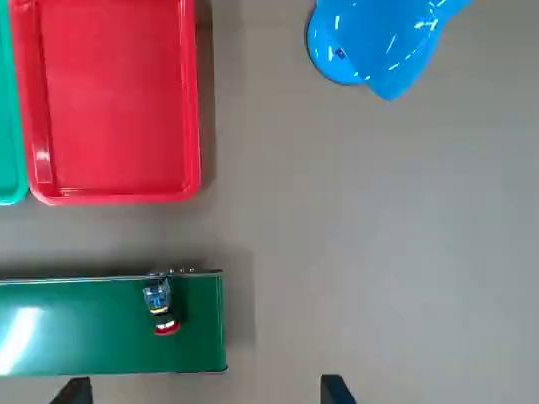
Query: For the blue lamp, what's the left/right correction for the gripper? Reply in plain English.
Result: Maybe 12.0 centimeters to the right.
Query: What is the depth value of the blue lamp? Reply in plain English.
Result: It's roughly 29.4 centimeters from the lens.
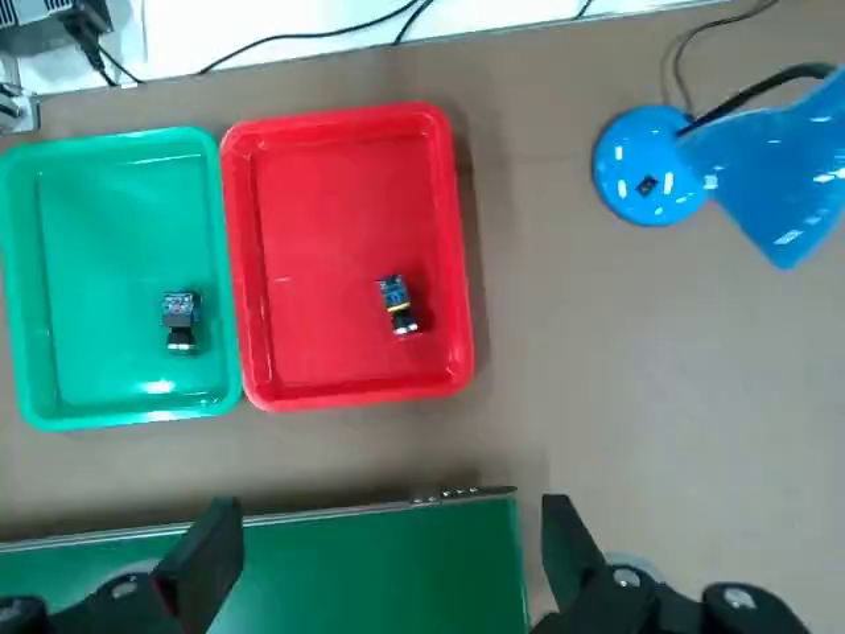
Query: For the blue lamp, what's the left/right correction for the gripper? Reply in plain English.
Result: Maybe 20.8 centimeters to the right.
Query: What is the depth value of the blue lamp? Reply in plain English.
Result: It's roughly 29.4 centimeters from the lens.
